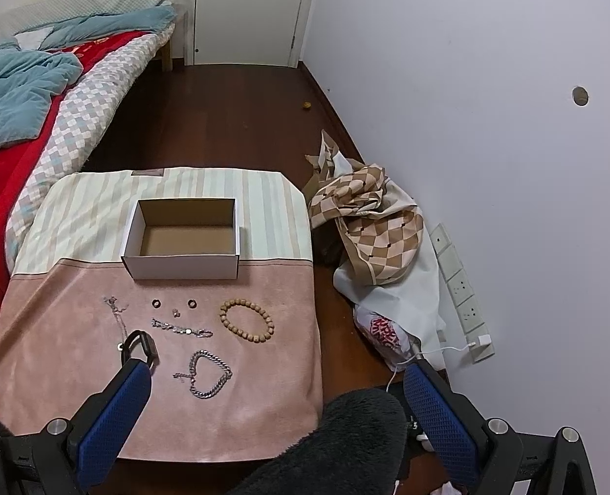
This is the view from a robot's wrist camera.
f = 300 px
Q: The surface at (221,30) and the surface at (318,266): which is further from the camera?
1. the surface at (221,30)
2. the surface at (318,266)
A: 1
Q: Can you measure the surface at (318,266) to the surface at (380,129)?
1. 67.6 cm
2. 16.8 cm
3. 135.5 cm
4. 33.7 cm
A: 1
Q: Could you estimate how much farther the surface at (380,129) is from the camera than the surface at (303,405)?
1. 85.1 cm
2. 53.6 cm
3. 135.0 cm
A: 1
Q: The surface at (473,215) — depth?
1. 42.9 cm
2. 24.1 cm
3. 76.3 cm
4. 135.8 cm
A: 3
